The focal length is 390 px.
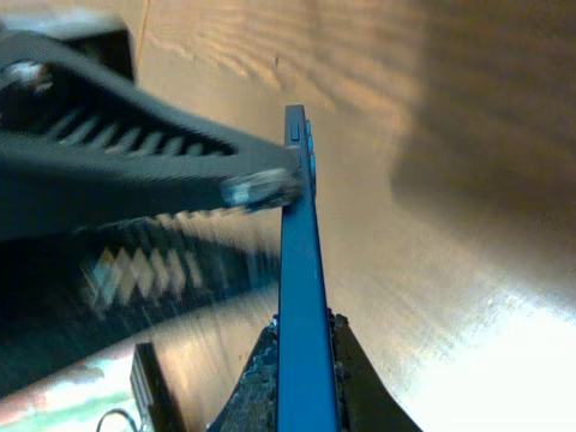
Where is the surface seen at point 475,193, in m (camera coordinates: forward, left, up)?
(0.171, -0.083, 0.010)

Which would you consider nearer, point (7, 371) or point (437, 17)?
point (7, 371)

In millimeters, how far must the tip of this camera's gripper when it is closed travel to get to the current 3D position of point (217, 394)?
314

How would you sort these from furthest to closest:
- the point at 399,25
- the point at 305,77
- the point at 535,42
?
the point at 305,77
the point at 399,25
the point at 535,42

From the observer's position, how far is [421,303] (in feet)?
0.625

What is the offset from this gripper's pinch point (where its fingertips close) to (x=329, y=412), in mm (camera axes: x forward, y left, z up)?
(-36, -5, 4)

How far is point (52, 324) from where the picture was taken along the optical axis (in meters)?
0.087

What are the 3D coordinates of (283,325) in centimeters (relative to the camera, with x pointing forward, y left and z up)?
(7.1, 0.1, -2.0)

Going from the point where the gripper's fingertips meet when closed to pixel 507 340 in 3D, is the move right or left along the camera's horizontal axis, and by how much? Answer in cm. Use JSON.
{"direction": "right", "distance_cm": 8.8}

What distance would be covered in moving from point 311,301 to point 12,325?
6.6 cm

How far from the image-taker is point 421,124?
0.197m

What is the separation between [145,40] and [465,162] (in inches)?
26.26

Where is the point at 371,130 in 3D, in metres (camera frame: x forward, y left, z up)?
(0.225, -0.049, 0.050)

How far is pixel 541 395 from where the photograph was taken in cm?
14.4

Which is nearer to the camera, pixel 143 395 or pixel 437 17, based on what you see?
pixel 437 17

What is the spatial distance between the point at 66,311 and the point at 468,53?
18.7 centimetres

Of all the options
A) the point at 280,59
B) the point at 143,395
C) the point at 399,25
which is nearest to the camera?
the point at 399,25

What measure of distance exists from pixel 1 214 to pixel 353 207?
0.192m

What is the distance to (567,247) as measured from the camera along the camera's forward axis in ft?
0.461

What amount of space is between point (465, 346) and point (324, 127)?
0.157 meters

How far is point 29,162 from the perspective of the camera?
6.3 centimetres

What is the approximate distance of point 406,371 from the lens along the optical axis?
0.641 feet

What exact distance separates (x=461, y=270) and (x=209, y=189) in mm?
137

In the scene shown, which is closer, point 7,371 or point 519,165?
point 7,371

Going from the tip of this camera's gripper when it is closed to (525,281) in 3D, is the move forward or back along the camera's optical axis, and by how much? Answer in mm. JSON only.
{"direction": "forward", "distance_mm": 57}

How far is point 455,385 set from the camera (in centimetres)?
17.3

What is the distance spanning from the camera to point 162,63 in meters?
0.583
